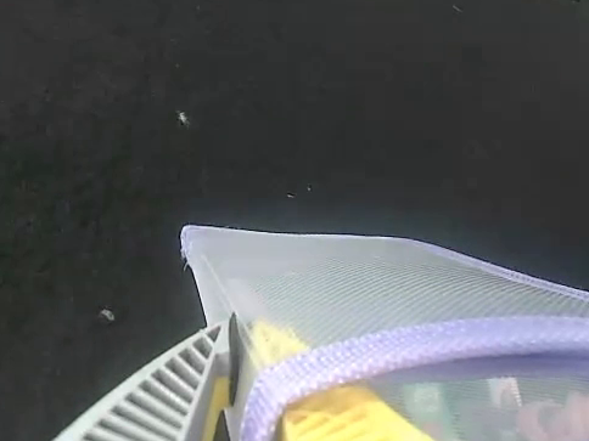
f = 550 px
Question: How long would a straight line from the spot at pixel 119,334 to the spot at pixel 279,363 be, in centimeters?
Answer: 18.4 centimeters.

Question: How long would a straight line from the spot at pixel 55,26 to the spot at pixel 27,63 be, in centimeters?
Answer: 3.1 centimeters.

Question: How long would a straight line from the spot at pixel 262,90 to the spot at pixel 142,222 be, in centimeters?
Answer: 10.8 centimeters.

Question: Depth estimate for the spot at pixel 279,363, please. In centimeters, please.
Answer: 10.3 centimeters.

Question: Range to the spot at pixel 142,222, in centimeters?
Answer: 28.9 centimeters.

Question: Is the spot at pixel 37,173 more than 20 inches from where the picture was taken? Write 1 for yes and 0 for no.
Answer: 0

